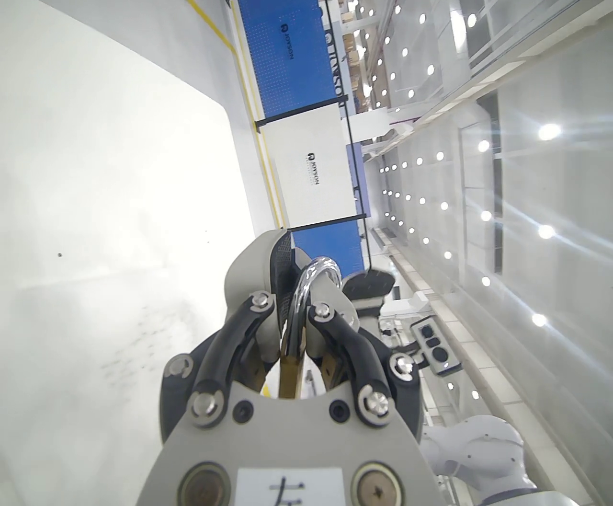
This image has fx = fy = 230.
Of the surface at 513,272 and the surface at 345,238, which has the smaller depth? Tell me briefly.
The surface at 345,238.

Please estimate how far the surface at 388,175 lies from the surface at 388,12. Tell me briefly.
Roughly 4.89 meters.

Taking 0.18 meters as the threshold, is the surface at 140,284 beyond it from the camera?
yes

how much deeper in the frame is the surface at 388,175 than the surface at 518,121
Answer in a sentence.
The gap is 4.38 meters.

